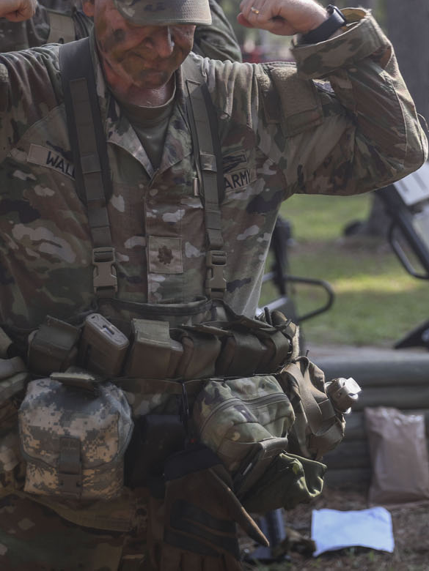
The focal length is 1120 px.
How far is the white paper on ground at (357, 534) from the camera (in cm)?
468.0
